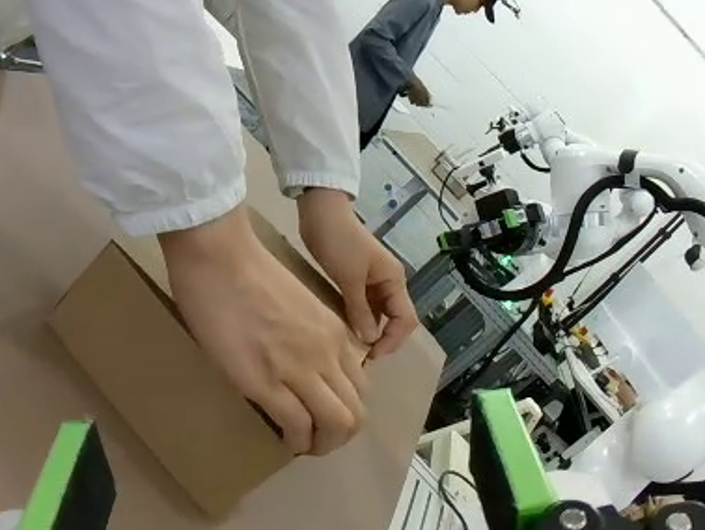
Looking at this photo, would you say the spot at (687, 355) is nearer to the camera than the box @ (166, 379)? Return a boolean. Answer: false
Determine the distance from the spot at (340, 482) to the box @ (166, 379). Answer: about 24 cm
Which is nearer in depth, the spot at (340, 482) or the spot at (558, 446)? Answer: the spot at (340, 482)
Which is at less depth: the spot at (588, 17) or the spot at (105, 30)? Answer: the spot at (105, 30)
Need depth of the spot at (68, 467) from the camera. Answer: about 12 cm
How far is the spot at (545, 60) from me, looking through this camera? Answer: about 402 cm
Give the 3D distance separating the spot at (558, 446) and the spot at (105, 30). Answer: about 282 cm
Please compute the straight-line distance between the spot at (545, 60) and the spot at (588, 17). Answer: about 40 cm
